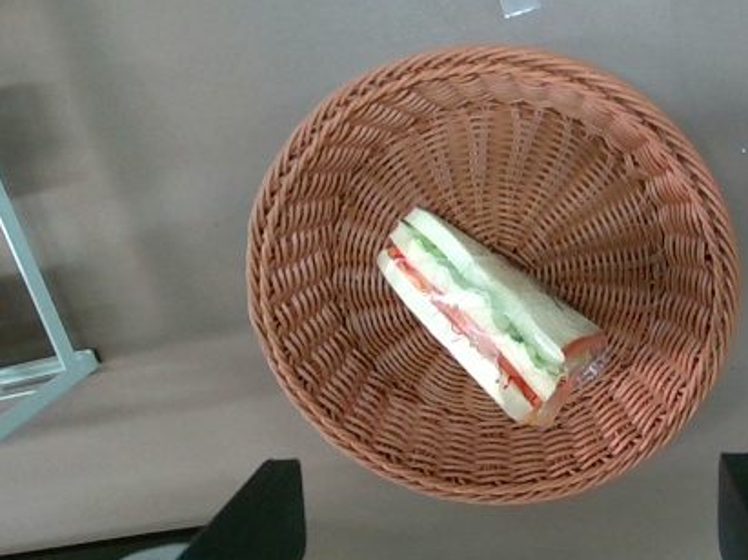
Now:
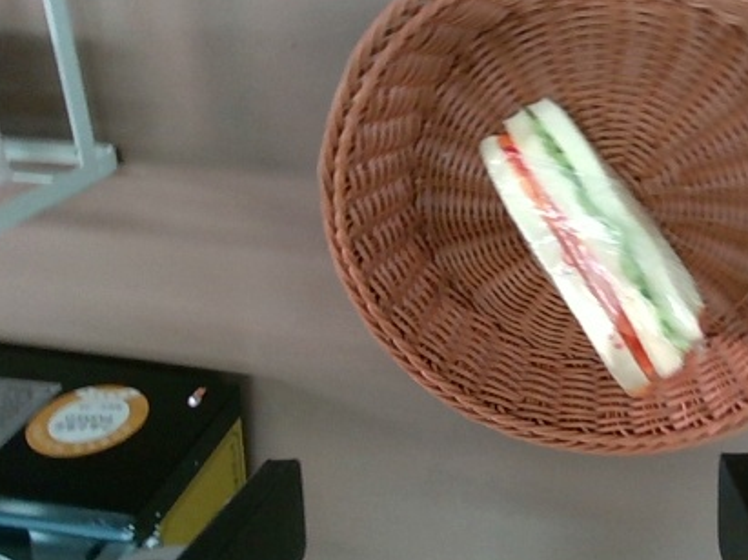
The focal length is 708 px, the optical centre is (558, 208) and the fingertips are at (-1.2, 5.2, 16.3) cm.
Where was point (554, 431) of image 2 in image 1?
[511, 488]
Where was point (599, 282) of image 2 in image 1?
[480, 339]
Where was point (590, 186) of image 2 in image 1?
[460, 266]
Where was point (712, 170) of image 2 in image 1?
[572, 226]
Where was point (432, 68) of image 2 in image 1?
[322, 210]
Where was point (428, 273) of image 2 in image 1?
[372, 381]
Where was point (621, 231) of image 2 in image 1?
[490, 294]
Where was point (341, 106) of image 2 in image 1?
[253, 261]
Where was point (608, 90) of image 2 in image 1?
[465, 186]
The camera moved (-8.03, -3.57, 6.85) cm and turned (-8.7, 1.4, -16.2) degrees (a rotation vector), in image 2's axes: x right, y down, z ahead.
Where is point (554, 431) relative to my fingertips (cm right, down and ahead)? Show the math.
Match in image 1: (511, 488)
Lens distortion: small
With the camera's turn undone = (511, 488) rotated by (8.7, -1.4, 16.2) degrees = (438, 347)
Parallax in x = 438 - 554 = -116 px
Pixels from centre = 438 - 558 = -120 px
Depth = (focal length · move right - pixels from centre · move ahead) / parallax = (708 · (-8.03) - (-120) · 6.85) / (-116) = (-5685.24 - (-822)) / (-116) = -4863.24 / (-116) = 41.9 cm
Right of the camera = (x - centre x) · depth / focal length = (554 - 558) · 41.9 / 708 = -0.2 cm
Down from the camera = (y - centre y) · depth / focal length = (431 - 208) · 41.9 / 708 = 13.2 cm
Offset = (right, down, depth) - fingertips = (-0.2, 13.2, 41.9) - (-1.2, 5.2, 16.3) = (1.0, 8.0, 25.6) cm
Is that point where the fingertips would close? no
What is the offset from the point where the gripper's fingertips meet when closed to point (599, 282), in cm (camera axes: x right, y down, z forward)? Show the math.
Match in image 1: (480, 339)
Lens distortion: small
With the camera's turn undone = (480, 339) rotated by (8.7, -1.4, 16.2) degrees = (446, 203)
Parallax in x = 446 - 599 = -153 px
Pixels from centre = 446 - 558 = -112 px
Depth = (focal length · move right - pixels from centre · move ahead) / parallax = (708 · (-8.03) - (-112) · 6.85) / (-153) = (-5685.24 - (-767.2)) / (-153) = -4918.04 / (-153) = 32.1 cm
Right of the camera = (x - centre x) · depth / focal length = (599 - 558) · 32.1 / 708 = 1.9 cm
Down from the camera = (y - centre y) · depth / focal length = (282 - 208) · 32.1 / 708 = 3.4 cm
Offset = (right, down, depth) - fingertips = (1.9, 3.4, 32.1) - (-1.2, 5.2, 16.3) = (3.1, -1.8, 15.8) cm
Is that point where the fingertips would close? no
